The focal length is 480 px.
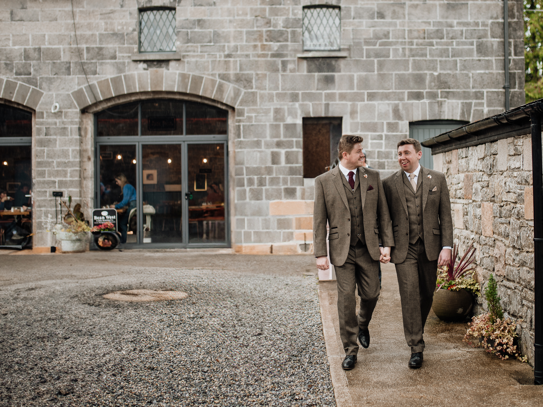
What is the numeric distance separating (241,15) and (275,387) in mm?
9536

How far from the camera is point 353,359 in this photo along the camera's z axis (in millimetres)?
3965

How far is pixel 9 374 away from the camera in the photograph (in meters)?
3.95

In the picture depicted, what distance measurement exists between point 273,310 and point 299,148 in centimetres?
587

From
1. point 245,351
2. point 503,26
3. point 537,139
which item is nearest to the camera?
point 537,139

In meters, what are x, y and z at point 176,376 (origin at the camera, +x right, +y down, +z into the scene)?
(-0.76, 1.39, 3.87)

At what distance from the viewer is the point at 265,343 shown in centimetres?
467

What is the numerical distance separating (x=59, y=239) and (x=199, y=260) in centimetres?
361

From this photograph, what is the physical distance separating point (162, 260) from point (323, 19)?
6633mm

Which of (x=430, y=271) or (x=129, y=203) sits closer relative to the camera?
(x=430, y=271)

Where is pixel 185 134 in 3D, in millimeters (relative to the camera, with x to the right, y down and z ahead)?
(-2080, -1677, 11668)

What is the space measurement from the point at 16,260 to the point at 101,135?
3.47 m

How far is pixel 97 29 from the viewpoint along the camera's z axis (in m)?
11.3

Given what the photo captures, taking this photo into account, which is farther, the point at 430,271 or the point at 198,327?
the point at 198,327

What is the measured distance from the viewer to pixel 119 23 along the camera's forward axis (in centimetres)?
1131

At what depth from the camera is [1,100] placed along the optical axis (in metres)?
11.5

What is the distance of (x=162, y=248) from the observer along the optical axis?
11.8 metres

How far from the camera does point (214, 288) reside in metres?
7.17

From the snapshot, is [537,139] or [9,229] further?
[9,229]

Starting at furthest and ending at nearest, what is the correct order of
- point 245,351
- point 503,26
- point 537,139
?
point 503,26
point 245,351
point 537,139

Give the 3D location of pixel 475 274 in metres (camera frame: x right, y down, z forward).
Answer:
(2.17, 0.75, 5.09)

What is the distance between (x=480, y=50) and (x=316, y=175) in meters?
4.73

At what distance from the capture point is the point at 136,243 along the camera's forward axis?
11.8 meters
